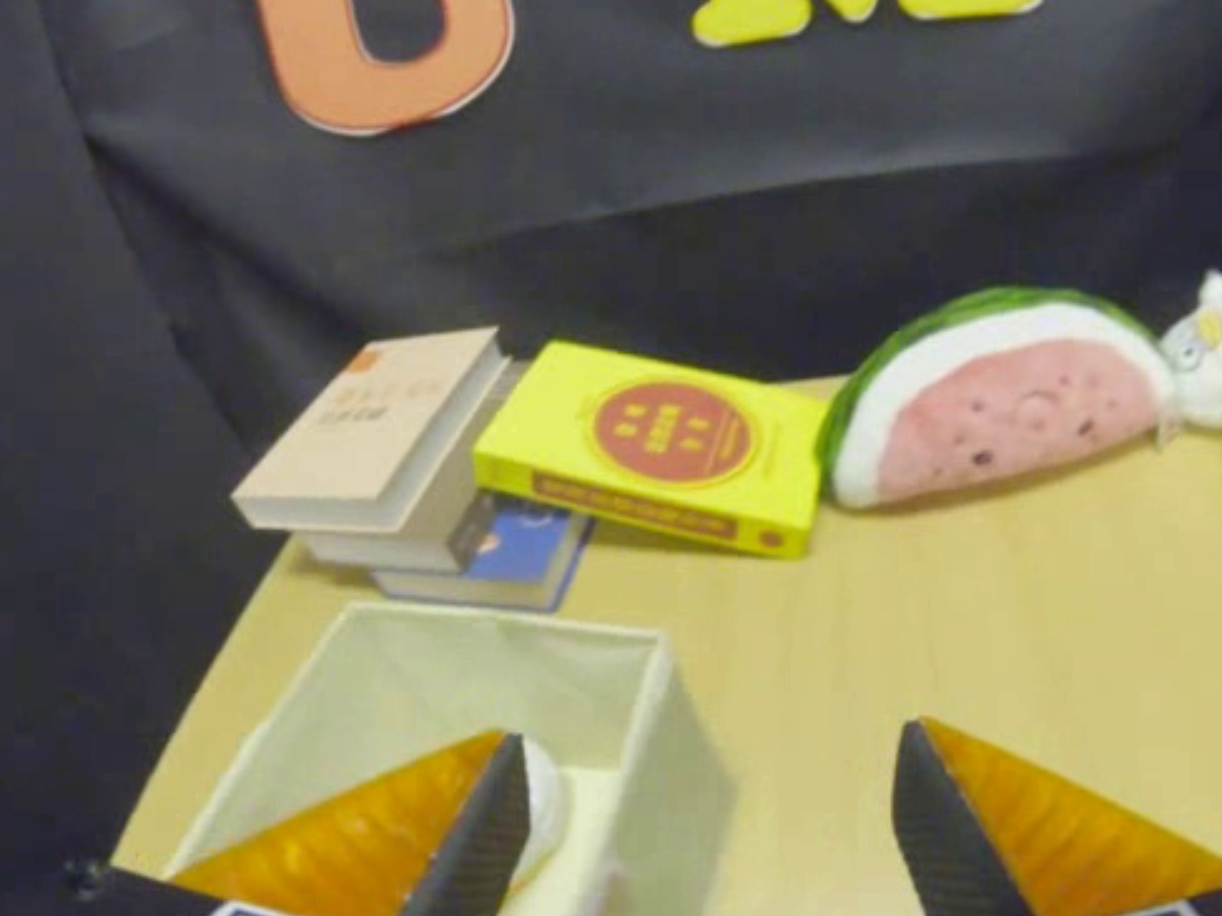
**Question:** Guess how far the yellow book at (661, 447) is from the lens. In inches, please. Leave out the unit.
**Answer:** 24.5

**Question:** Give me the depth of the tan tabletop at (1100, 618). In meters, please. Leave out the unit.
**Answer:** 0.492

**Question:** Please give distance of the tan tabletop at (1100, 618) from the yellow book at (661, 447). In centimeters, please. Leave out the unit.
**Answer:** 35.6

